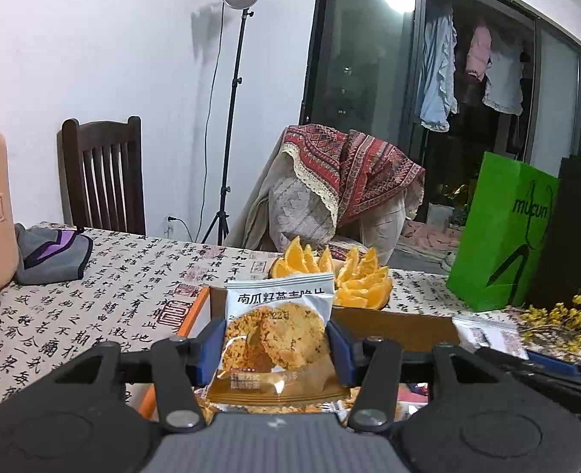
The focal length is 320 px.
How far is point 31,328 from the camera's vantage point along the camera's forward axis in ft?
0.92

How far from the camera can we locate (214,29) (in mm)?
1468

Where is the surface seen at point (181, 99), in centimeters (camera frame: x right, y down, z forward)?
(-52.2, -66.8, 139.9)

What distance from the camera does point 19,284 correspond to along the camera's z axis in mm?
345

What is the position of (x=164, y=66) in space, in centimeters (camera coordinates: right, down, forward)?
(-51.5, -71.2, 113.3)

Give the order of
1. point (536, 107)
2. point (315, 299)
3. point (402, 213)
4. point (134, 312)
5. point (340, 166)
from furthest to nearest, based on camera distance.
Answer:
point (536, 107) > point (402, 213) > point (340, 166) > point (134, 312) > point (315, 299)

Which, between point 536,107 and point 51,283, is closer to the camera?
point 51,283

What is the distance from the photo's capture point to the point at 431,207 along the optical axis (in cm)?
324.1

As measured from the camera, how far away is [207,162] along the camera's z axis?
161.7 cm

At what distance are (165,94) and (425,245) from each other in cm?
256.6

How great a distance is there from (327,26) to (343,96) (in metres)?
0.45

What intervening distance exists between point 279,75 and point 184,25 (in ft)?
1.97

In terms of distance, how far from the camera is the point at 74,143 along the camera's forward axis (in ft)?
2.01

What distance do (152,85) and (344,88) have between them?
1.15m

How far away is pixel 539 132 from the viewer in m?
1.72

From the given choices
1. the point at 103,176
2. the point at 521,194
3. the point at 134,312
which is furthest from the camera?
the point at 103,176

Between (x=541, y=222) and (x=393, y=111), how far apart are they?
156.3cm

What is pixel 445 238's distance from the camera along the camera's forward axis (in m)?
3.07

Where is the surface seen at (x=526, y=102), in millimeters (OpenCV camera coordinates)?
(2229, -1271, 2225)

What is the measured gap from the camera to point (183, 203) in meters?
1.68

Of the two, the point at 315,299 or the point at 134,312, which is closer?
the point at 315,299

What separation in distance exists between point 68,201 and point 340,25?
174.7 centimetres

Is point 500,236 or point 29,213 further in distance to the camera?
point 29,213
